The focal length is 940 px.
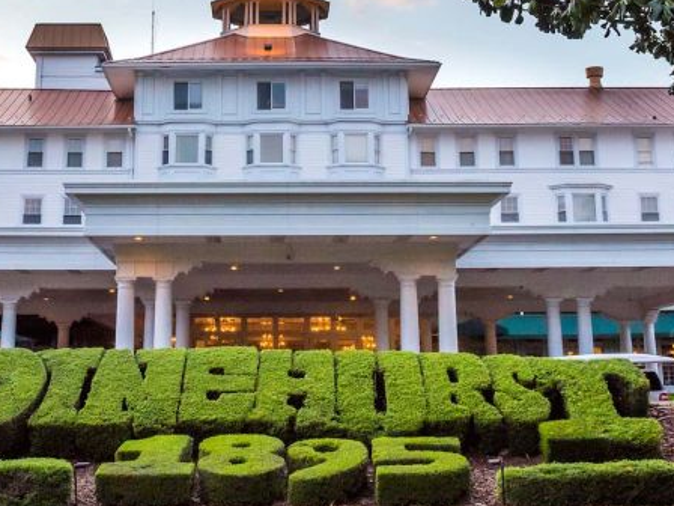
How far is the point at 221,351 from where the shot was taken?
1724cm

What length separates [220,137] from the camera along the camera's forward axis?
121ft

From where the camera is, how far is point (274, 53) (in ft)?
128

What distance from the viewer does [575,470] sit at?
1189 centimetres

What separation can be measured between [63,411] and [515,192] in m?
29.2

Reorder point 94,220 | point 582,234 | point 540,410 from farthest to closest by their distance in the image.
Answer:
point 582,234 > point 94,220 > point 540,410

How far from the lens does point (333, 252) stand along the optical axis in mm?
26142

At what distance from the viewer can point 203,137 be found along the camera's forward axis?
36.9 metres

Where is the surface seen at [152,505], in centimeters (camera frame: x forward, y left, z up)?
(1175, 233, -316)

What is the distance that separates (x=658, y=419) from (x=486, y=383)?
303 cm

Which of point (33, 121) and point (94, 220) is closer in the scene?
point (94, 220)

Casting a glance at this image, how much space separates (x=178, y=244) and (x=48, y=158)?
17204 millimetres

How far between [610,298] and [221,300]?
15.0 m

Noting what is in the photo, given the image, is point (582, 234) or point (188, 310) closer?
point (582, 234)

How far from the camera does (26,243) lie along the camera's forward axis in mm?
28361

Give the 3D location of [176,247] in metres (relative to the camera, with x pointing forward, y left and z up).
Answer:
(25.24, 4.38, 0.15)

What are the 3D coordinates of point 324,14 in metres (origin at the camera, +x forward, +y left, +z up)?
(43.40, 0.64, 11.16)

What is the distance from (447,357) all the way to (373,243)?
7.98 meters

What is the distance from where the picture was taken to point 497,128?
40993 millimetres

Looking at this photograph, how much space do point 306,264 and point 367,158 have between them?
962 cm

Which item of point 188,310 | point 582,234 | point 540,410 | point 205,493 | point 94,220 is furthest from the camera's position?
point 188,310

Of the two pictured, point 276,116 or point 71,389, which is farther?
point 276,116

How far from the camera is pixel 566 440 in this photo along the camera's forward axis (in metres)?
14.3
